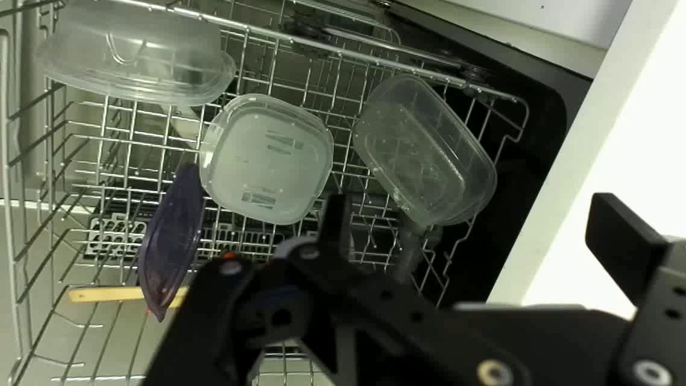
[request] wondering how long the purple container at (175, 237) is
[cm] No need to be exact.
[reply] 17 centimeters.
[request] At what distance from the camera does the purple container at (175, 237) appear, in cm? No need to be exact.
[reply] 52 centimeters.
